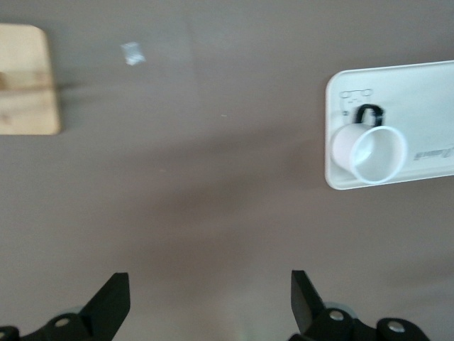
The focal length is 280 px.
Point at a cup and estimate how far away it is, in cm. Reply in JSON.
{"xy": [372, 152], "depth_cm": 52.3}
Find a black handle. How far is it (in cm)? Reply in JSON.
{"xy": [377, 110], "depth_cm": 47.5}
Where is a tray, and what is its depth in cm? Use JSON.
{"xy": [415, 94], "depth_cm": 50.5}
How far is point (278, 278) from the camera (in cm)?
58.3
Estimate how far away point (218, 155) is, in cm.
49.5
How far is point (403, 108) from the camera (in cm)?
51.1
